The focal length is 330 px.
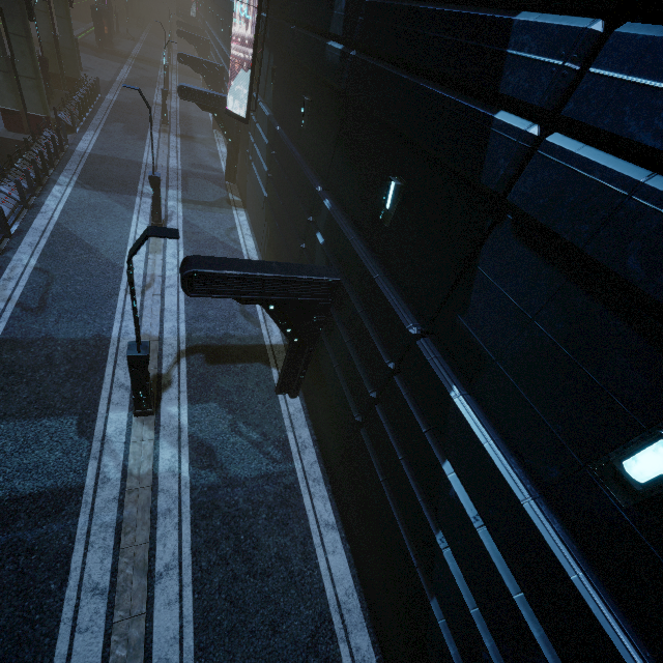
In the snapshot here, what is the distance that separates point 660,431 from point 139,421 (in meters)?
10.4

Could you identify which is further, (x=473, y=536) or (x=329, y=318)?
(x=329, y=318)

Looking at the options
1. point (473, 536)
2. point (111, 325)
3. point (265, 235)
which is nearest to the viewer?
point (473, 536)

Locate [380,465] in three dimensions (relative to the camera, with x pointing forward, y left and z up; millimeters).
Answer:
(6840, -1015, -2768)

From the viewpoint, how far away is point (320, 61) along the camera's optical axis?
9.30 meters

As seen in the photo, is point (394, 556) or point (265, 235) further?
point (265, 235)

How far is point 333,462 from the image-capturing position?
9266mm

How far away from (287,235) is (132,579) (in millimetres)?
10495

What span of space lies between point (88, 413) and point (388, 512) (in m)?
8.19

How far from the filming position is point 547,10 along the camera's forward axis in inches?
150

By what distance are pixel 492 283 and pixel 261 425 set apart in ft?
26.2

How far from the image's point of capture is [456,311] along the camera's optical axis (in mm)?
5109

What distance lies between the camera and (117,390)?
31.8ft

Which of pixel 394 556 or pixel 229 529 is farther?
pixel 229 529

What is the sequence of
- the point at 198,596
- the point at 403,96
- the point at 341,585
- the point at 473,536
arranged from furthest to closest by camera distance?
the point at 341,585
the point at 198,596
the point at 403,96
the point at 473,536

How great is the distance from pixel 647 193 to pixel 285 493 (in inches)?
360

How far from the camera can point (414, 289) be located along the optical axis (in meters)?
6.00

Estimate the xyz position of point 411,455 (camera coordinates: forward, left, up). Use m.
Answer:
(5.78, -1.40, -2.16)

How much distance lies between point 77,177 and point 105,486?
1737cm

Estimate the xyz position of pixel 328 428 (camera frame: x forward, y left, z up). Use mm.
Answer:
(9508, 74, -2778)

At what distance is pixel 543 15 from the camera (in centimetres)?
372

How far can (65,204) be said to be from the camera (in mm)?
15570

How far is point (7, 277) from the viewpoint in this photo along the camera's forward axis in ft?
37.8
